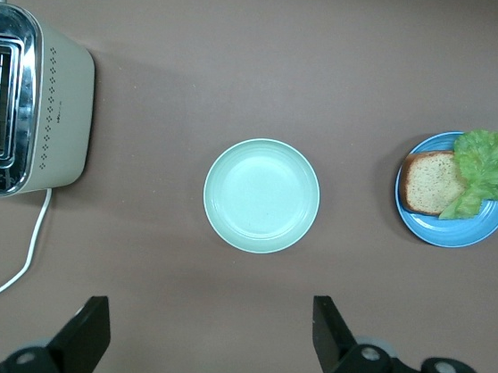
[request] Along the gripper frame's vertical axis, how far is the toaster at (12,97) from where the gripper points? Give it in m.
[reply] 0.133 m up
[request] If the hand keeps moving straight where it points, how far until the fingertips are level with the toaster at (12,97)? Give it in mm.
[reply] about 287 mm
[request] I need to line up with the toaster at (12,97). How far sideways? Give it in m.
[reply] 0.273 m left
